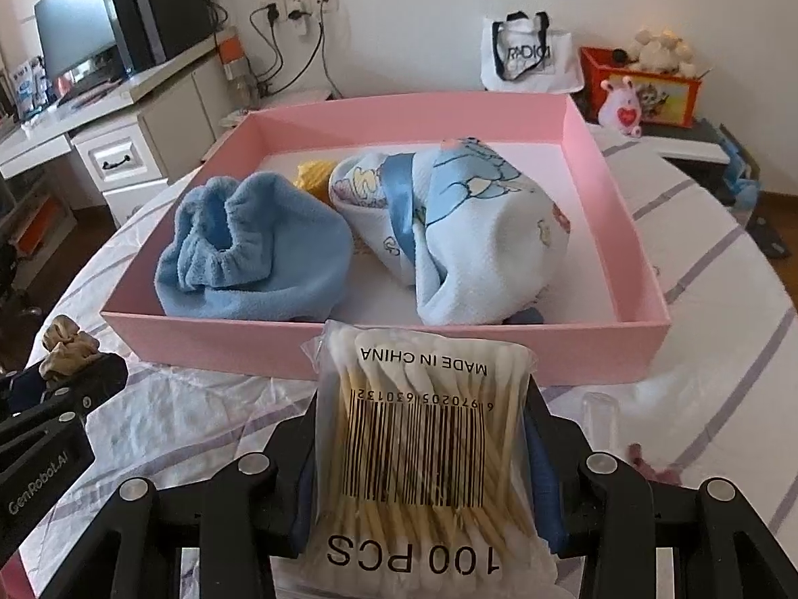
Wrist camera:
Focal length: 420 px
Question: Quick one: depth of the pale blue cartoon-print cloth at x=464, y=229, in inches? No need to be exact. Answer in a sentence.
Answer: The z-distance from the camera to the pale blue cartoon-print cloth at x=464, y=229 is 7 in.

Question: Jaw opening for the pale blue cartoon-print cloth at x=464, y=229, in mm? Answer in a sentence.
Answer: The pale blue cartoon-print cloth at x=464, y=229 is approximately 88 mm in width.

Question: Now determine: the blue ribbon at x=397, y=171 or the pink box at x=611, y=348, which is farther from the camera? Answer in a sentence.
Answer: Of the blue ribbon at x=397, y=171 and the pink box at x=611, y=348, the one sitting further away is the blue ribbon.

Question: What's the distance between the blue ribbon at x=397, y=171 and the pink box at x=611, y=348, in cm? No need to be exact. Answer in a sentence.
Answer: The blue ribbon at x=397, y=171 and the pink box at x=611, y=348 sit about 13 cm from each other.

